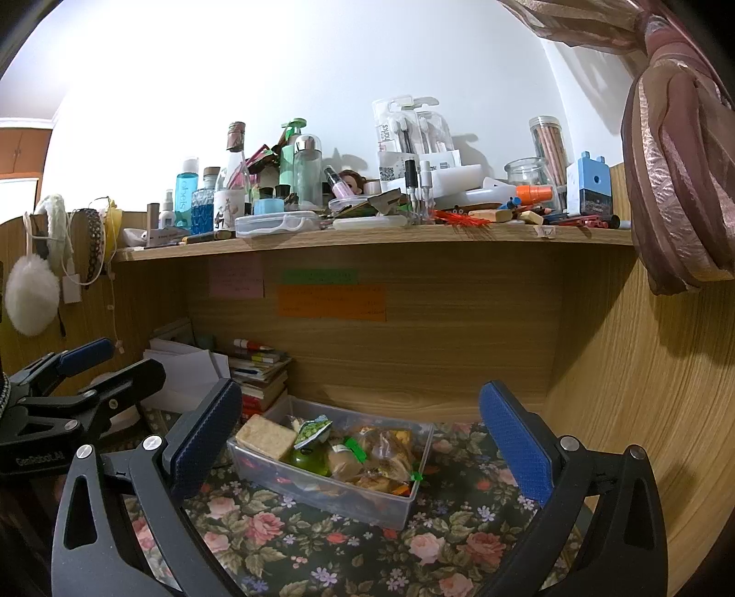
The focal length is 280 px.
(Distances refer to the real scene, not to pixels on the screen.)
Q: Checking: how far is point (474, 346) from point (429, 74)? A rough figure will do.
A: ~51 cm.
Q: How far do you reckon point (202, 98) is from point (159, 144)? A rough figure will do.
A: ~19 cm.
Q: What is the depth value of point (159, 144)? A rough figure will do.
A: ~56 cm.
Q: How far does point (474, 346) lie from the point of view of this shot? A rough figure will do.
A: ~46 cm.
